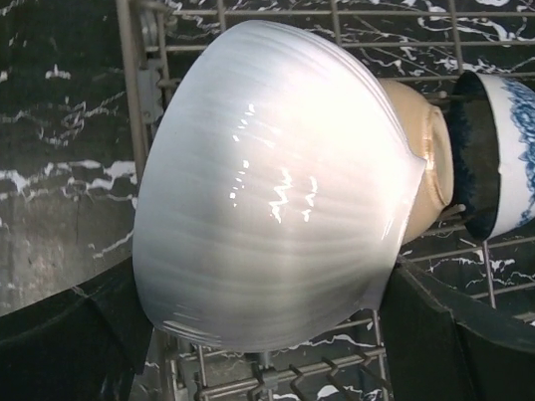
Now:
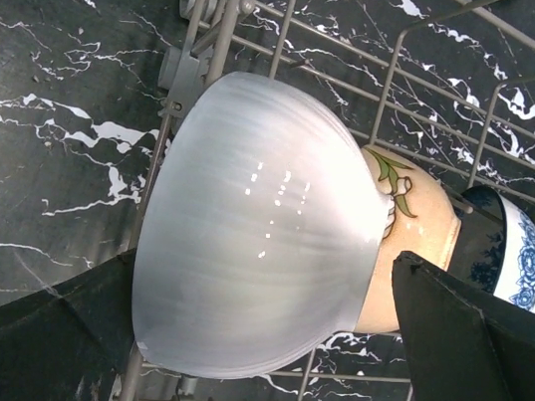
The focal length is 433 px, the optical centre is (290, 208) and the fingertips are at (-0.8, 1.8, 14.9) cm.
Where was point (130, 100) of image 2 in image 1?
[125, 138]
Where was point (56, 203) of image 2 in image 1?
[100, 244]
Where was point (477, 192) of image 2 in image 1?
[463, 84]
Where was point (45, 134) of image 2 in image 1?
[71, 192]
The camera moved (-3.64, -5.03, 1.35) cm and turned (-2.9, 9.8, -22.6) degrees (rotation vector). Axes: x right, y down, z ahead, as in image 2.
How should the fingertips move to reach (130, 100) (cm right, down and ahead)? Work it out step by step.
Match in image 1: (125, 138)
Lens distortion: small
With the camera's turn undone = (125, 138) rotated by (2.9, -9.8, 22.6) degrees = (82, 30)
Shift in y = 30 - 100 = -70 px
Pixels from centre = 30 - 208 = -178 px
Depth = (focal length × move down - pixels from centre × move ahead) / shift = (433 × (-5.03) - (-178) × 1.35) / (-70) = (-2177.99 - (-240.3)) / (-70) = -1937.69 / (-70) = 27.7 cm
Right of the camera = (x - centre x) × depth / focal length = (130 - 290) × 27.7 / 433 = -10.2 cm
Down from the camera = (y - centre y) × depth / focal length = (100 - 208) × 27.7 / 433 = -6.9 cm
From the fingertips = (right, down, depth) - fingertips = (-10.2, -6.9, 27.7) - (-0.8, 1.8, 14.9) = (-9.4, -8.7, 12.8) cm
If I closed now, would that point be between the fingertips? no
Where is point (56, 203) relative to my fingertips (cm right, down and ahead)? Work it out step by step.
Match in image 1: (100, 244)
Lens distortion: small
With the camera's turn undone = (100, 244) rotated by (2.9, -9.8, 22.6) degrees = (10, 126)
Shift in y = 126 - 203 = -77 px
Pixels from centre = 126 - 208 = -82 px
Depth = (focal length × move down - pixels from centre × move ahead) / shift = (433 × (-5.03) - (-82) × 1.35) / (-77) = (-2177.99 - (-110.7)) / (-77) = -2067.29 / (-77) = 26.8 cm
Right of the camera ≈ -14.6 cm
Down from the camera ≈ -0.3 cm
From the fingertips = (right, down, depth) - fingertips = (-14.6, -0.3, 26.8) - (-0.8, 1.8, 14.9) = (-13.8, -2.1, 11.9) cm
If I closed now, would that point be between the fingertips? no
